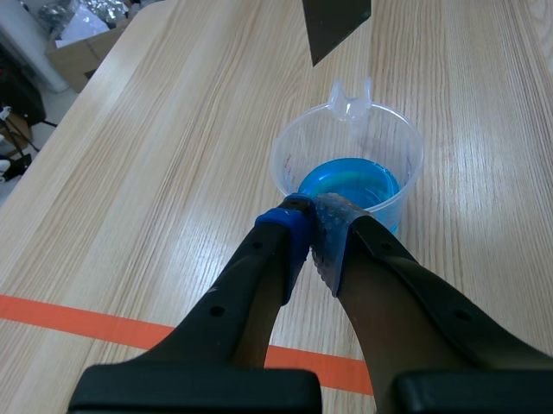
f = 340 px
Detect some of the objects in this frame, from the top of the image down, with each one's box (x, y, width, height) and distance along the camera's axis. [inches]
- cardboard box: [46, 20, 83, 72]; 72.2 in
- clear plastic cup: [270, 78, 153, 154]; 10.1 in
- cardboard box: [0, 113, 31, 44]; 63.2 in
- red tape strip: [0, 295, 372, 100]; 8.8 in

